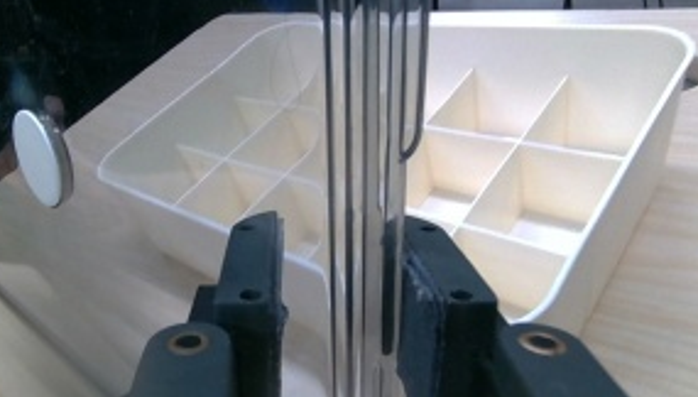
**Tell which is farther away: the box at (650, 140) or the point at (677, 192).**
My answer is the point at (677, 192).

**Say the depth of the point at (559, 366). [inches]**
Depth: 2.7 in.

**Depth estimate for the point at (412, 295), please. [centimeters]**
I'd estimate 8.5 cm.

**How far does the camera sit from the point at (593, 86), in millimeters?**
312 mm.

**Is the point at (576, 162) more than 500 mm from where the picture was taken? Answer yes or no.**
no

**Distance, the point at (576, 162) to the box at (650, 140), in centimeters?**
Around 3.5 cm.

